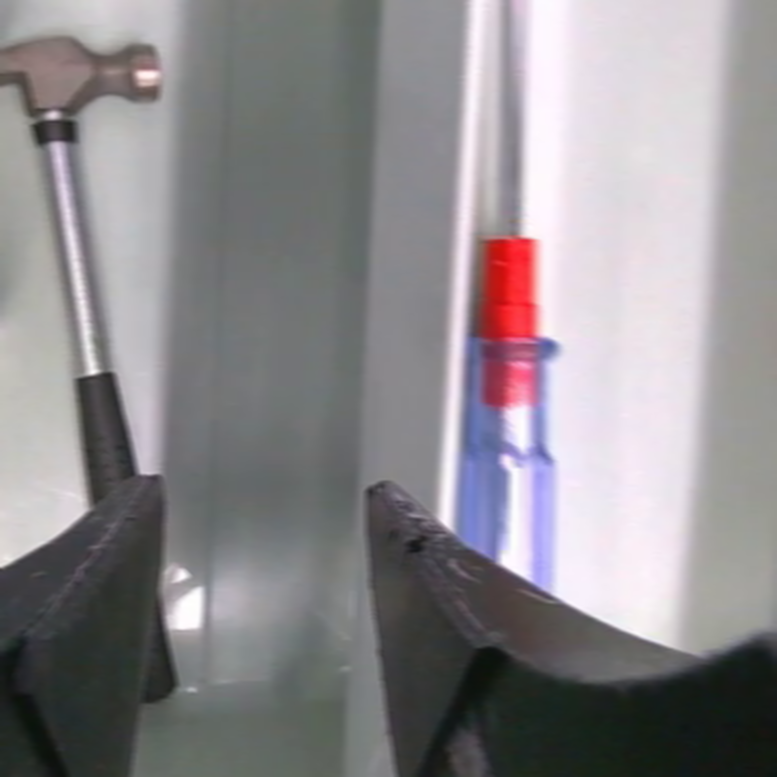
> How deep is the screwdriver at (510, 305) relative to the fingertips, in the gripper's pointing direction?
around 5.9 centimetres
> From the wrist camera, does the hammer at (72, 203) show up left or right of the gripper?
left
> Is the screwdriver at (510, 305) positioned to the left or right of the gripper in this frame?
right
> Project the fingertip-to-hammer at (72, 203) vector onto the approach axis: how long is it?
around 15.8 centimetres
